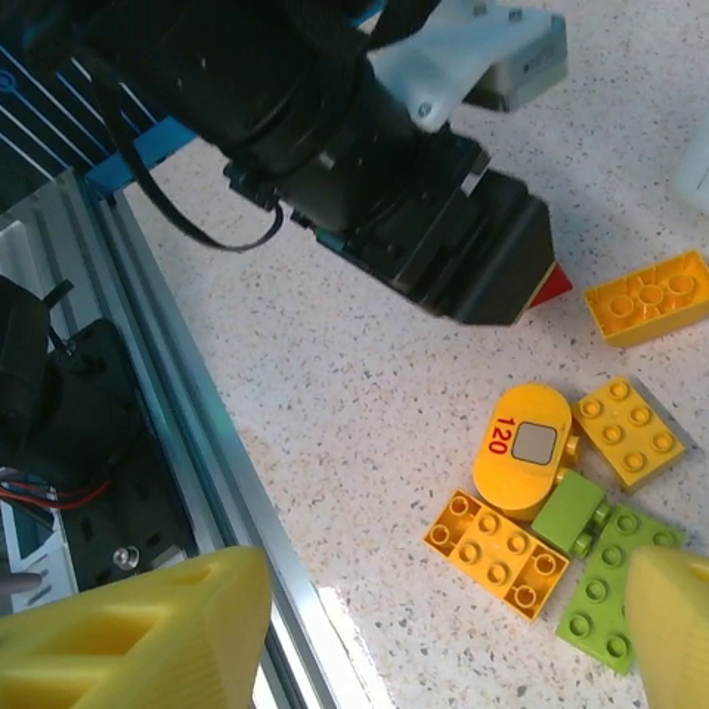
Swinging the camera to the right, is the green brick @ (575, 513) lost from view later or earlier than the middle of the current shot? Later
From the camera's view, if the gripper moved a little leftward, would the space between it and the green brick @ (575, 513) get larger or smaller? Larger
